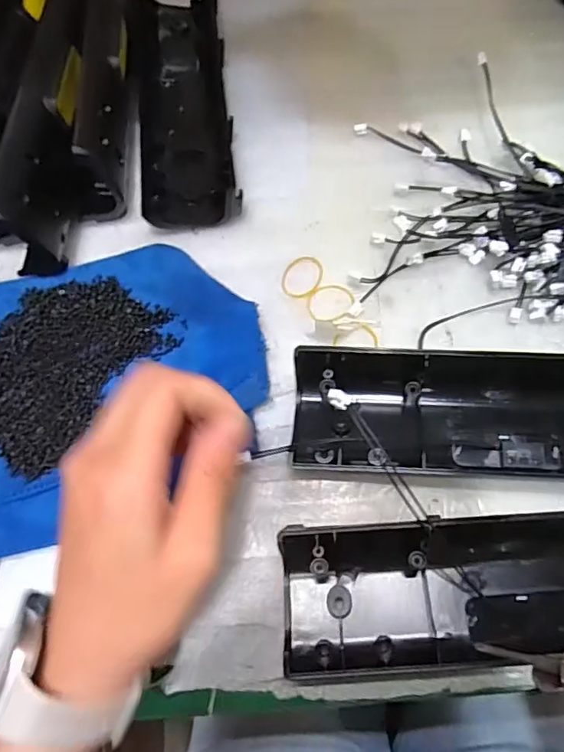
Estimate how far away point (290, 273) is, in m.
0.354
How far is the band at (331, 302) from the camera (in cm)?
34.9
